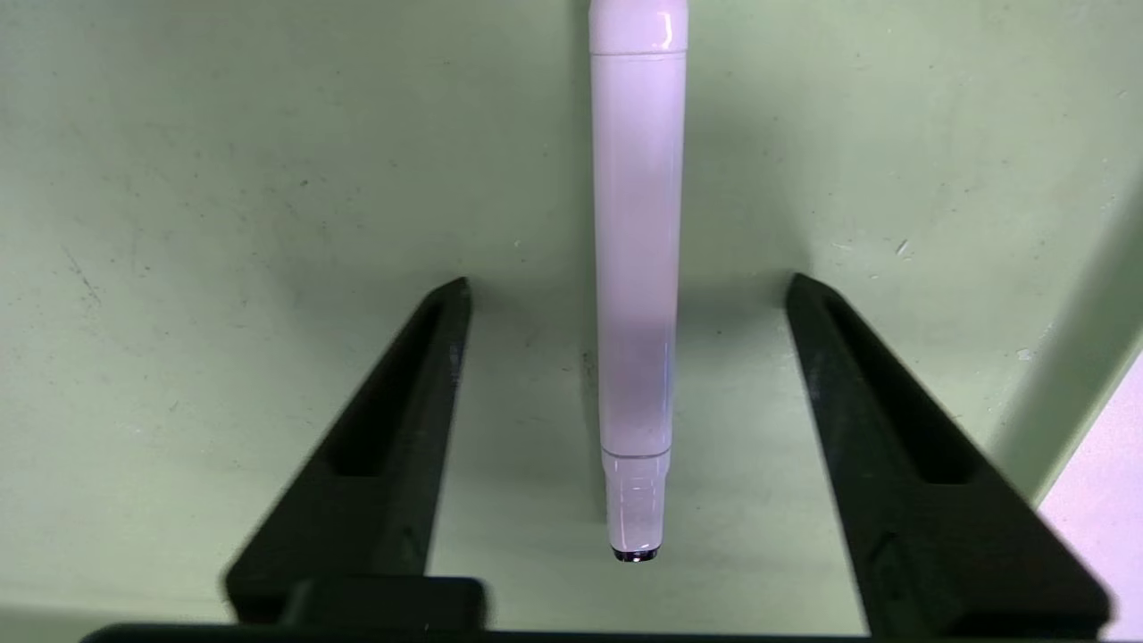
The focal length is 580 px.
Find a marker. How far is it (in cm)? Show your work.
Location: (637, 269)
Opposite edges: (596, 280), (678, 280)
Size in the image = 678 - 596 = 82 px
True size ≈ 1.5 cm
Distance = focal length · true size / size in the image = 580 · 1.5 / 82 = 10.6 cm
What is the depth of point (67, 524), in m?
0.162
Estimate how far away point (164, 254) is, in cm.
12.2
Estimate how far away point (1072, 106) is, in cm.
10.4
